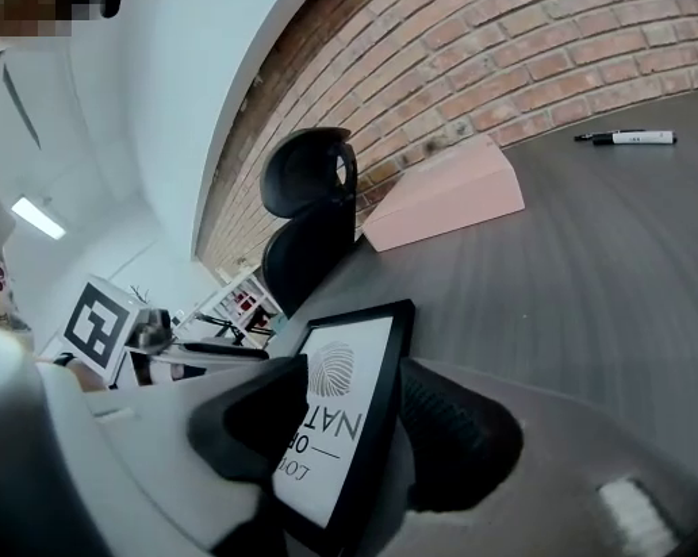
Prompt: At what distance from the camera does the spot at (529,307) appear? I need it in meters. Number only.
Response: 0.120

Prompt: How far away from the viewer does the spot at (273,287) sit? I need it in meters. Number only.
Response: 0.352

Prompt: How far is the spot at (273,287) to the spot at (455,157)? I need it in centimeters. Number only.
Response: 42.1

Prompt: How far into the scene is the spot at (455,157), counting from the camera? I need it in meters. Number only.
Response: 0.329

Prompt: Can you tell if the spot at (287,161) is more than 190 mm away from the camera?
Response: Yep

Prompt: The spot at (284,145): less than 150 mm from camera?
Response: Nope

